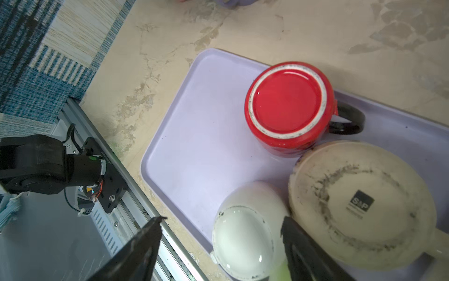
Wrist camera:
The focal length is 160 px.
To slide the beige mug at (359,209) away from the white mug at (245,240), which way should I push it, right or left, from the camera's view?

right

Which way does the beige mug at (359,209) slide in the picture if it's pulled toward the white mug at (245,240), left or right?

left

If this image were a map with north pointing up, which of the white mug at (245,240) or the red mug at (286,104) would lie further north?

the red mug

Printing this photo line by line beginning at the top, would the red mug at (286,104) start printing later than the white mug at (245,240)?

no

